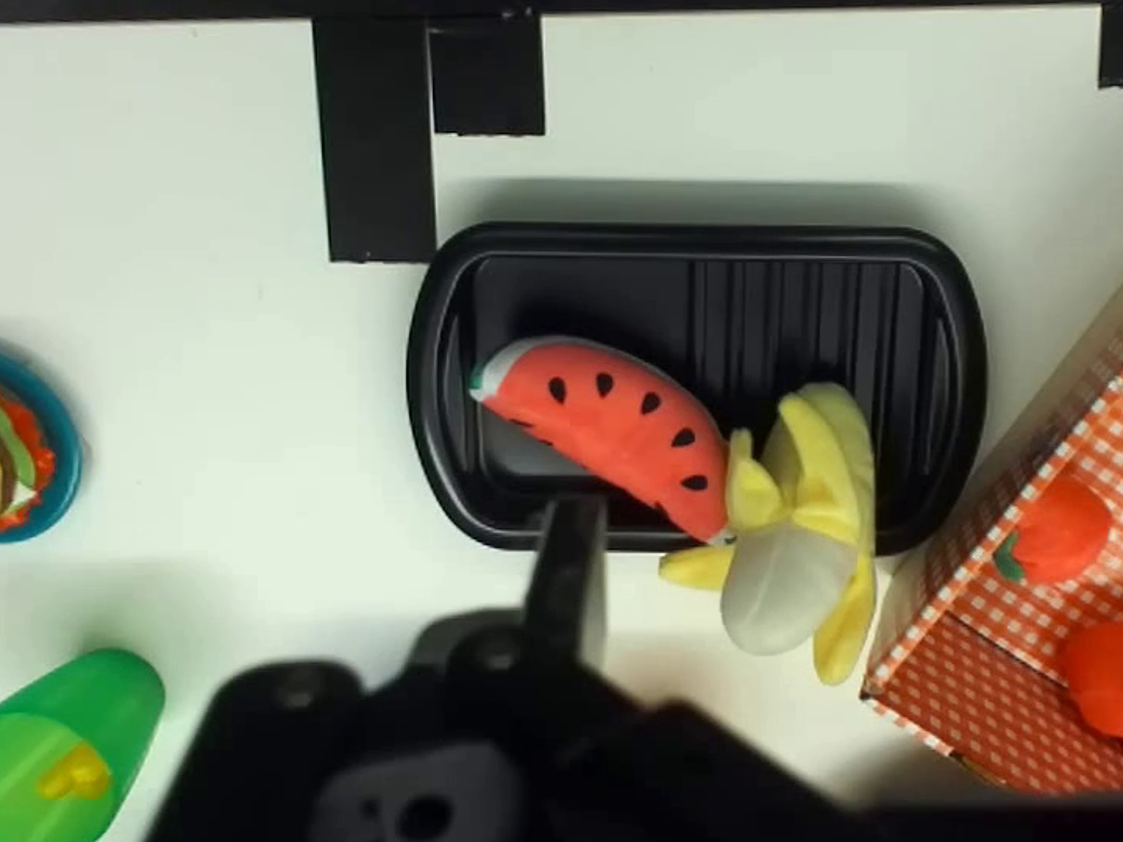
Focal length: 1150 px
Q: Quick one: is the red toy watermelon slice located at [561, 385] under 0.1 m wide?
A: yes
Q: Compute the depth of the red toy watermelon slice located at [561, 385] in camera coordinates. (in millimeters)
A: The red toy watermelon slice located at [561, 385] sits about 488 mm away.
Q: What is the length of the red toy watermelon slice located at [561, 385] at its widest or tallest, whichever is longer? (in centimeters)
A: Roughly 11.2 cm at its longest.
